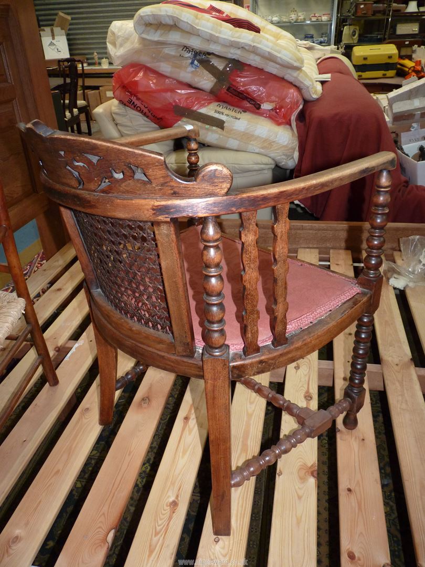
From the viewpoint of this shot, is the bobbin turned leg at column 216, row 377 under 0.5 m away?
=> No.
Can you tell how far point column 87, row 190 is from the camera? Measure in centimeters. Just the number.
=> 105
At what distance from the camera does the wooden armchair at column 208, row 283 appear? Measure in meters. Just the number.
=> 1.07
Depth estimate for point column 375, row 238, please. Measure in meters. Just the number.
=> 1.24
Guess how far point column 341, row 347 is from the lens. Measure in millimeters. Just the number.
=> 1638
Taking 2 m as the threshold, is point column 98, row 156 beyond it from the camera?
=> No.
